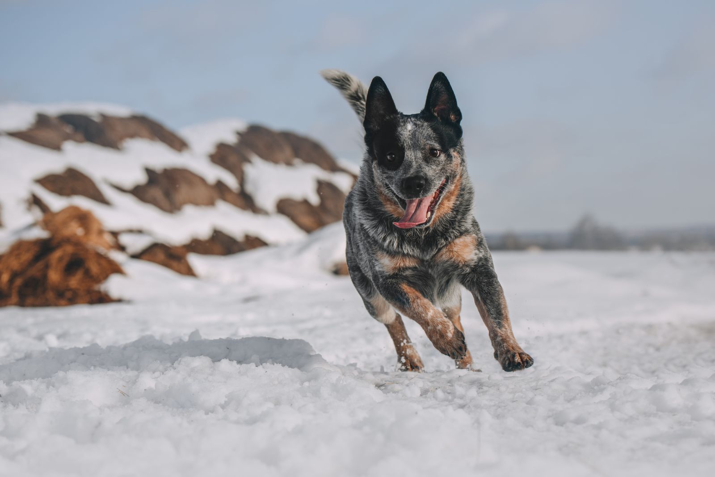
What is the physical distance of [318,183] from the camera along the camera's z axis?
1891 cm

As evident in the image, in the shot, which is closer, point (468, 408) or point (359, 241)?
point (468, 408)

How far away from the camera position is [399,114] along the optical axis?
3553 mm

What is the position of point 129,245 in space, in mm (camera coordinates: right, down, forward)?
(-4277, 139, 10211)

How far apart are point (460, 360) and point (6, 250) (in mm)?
7086

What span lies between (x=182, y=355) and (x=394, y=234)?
1.50 m

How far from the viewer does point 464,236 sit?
338 centimetres

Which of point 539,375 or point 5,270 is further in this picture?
point 5,270

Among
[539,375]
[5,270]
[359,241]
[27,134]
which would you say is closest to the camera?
[539,375]

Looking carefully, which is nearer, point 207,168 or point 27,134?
point 27,134

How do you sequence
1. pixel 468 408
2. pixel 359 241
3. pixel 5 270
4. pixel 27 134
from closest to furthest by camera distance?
pixel 468 408 → pixel 359 241 → pixel 5 270 → pixel 27 134

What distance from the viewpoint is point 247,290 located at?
846 centimetres

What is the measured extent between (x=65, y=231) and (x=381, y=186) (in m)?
6.65

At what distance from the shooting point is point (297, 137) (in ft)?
70.2

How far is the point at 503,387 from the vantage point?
2.63 m

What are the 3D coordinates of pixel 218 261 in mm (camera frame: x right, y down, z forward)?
(-2655, 447, 10367)

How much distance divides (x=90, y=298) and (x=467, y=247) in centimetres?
617

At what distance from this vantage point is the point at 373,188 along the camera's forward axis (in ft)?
11.7

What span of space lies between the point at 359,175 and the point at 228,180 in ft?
44.7

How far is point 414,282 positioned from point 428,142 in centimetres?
88

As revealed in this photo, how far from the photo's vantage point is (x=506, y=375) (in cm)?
291

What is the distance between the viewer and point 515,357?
114 inches

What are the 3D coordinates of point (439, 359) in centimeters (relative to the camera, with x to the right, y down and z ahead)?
(65, 97, 436)
